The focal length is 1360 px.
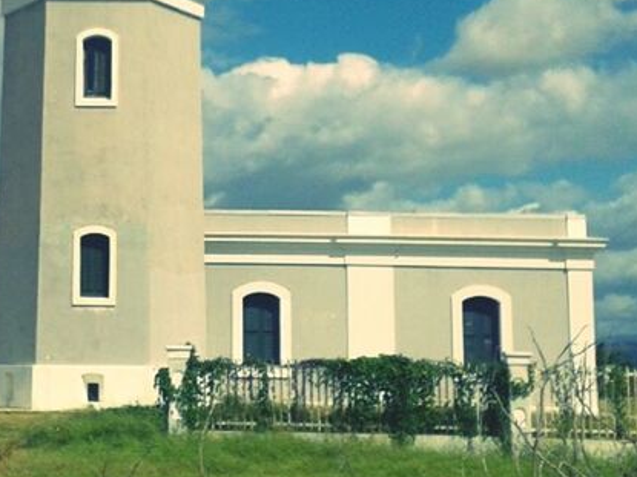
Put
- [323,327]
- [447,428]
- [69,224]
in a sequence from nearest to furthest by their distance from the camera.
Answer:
1. [447,428]
2. [69,224]
3. [323,327]

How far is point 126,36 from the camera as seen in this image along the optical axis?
2329 cm

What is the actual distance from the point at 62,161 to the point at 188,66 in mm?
3020

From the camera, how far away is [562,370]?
17.7 metres

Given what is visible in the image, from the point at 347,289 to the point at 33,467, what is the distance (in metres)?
14.0

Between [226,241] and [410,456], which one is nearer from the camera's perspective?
[410,456]

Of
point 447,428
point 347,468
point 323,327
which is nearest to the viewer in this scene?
point 347,468

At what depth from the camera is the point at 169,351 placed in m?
17.7

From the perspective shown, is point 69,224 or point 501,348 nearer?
point 69,224

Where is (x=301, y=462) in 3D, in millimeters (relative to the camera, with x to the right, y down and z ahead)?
(-189, 2327, 14365)

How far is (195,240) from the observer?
79.8 feet

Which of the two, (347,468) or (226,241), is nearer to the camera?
(347,468)

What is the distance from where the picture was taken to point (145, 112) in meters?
23.3

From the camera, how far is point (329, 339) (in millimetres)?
26936

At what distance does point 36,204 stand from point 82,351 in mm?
2673

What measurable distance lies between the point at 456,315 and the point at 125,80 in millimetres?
8517

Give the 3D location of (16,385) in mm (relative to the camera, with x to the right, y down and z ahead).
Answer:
(-5143, 2521, 22899)

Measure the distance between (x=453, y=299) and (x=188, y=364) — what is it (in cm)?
1107

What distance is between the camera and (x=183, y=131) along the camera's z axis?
2415 cm

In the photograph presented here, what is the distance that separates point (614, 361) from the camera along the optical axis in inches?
693

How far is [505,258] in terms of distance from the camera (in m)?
27.7

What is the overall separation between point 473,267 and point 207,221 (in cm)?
538

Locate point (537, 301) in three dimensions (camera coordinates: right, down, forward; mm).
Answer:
(4301, 1227, 27759)
